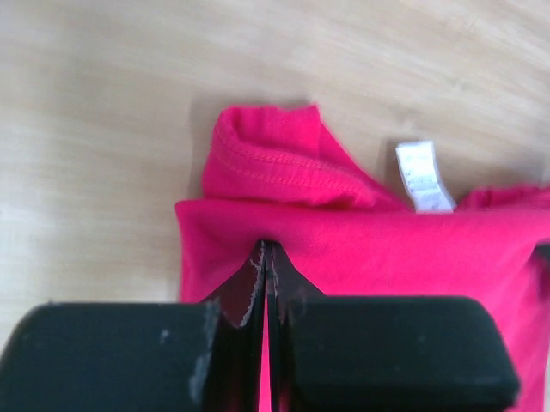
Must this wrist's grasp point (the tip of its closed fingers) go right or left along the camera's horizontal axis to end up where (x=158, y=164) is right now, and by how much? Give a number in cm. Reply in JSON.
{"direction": "left", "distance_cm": 4.5}

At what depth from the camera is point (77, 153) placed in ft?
0.422

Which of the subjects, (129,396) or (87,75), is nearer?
(129,396)

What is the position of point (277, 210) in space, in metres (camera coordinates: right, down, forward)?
(0.001, 0.001, 0.143)

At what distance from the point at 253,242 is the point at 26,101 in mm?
99

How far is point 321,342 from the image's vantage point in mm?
32

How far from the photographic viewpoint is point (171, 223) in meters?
0.147

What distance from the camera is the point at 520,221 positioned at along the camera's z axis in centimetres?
17.0

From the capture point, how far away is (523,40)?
188mm

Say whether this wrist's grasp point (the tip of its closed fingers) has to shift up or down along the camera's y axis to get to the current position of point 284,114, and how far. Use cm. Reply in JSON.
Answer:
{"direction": "up", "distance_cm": 5.9}

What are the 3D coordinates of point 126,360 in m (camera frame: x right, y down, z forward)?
(-0.014, 0.014, 0.031)

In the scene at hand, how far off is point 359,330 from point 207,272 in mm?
121

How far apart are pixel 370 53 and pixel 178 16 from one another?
8.8 centimetres

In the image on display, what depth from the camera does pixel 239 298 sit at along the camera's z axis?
85 mm

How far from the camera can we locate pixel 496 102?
19.2 cm

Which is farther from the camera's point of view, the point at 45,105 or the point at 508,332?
the point at 508,332

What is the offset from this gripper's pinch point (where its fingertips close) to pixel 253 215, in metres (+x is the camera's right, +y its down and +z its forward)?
(-0.006, -0.015, -0.010)

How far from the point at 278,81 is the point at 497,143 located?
0.142 metres

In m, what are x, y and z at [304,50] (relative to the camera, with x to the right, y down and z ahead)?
(0.013, -0.070, 0.148)

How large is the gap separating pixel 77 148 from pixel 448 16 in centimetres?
18.3

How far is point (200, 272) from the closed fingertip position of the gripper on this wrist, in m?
0.031

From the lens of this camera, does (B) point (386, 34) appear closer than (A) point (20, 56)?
No

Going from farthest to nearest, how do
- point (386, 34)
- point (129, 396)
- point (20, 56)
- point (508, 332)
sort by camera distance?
point (508, 332) > point (386, 34) > point (20, 56) > point (129, 396)

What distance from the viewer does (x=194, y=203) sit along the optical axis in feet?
0.456

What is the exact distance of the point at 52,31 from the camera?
0.384 ft

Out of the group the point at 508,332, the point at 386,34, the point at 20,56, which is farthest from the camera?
the point at 508,332

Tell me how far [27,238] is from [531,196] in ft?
0.848
